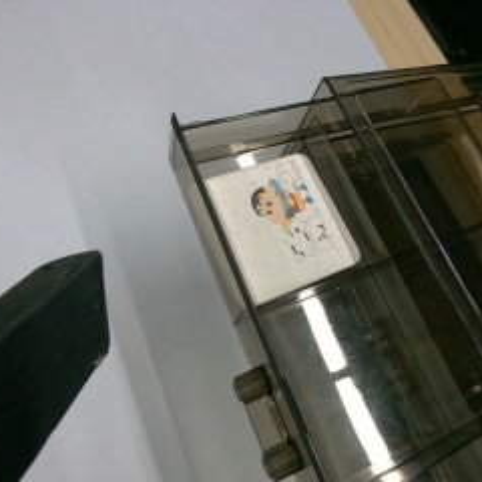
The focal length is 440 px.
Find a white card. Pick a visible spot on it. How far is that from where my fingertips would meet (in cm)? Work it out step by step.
Where the fingertips would meet: at (300, 266), depth ≈ 11.2 cm
White card: at (284, 227), depth ≈ 17.9 cm
Forward = object depth - fingertip depth = 17.9 - 11.2 = 6.7 cm
Right of the fingertips ≈ -0.2 cm
Down from the fingertips ≈ -1.2 cm
Straight-line distance = √(forward² + right² + down²) = √(6.7² + (-0.2)² + (-1.2)²) = 6.8 cm
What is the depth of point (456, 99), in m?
0.24
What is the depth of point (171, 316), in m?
0.23
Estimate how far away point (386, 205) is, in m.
0.17
